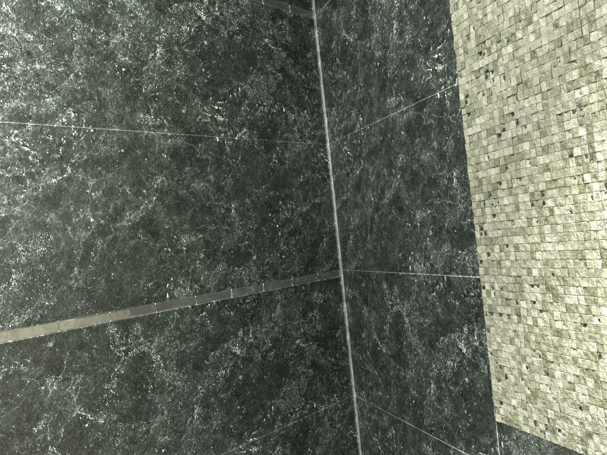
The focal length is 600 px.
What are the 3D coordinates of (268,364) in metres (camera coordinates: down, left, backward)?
(0.51, 0.13, -2.27)

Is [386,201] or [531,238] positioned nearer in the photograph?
[531,238]

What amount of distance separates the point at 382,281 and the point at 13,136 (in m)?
1.26

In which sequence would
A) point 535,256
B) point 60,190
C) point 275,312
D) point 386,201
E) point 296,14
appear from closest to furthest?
1. point 535,256
2. point 60,190
3. point 386,201
4. point 275,312
5. point 296,14

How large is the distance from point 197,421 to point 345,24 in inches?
60.9

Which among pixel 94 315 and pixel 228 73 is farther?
pixel 228 73

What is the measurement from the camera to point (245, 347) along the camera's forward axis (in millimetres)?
2206

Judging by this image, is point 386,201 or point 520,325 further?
point 386,201

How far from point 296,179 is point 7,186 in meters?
1.06

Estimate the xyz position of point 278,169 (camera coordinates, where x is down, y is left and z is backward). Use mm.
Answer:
(-228, 93, -2391)

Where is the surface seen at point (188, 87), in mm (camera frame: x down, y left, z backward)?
(-482, 389, -2127)

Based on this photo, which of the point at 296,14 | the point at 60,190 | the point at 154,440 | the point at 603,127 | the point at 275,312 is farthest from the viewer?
the point at 296,14

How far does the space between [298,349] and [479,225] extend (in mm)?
1058

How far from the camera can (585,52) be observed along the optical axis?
117cm

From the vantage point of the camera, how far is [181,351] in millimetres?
2025

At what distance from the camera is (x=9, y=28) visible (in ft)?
5.71

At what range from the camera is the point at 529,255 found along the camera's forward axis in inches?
55.1

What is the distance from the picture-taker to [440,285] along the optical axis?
5.98 ft

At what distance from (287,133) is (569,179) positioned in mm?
1380

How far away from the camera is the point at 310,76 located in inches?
101

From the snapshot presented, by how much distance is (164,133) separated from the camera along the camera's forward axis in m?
2.05

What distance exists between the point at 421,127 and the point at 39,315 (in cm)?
121

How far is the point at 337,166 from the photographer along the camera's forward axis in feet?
8.31
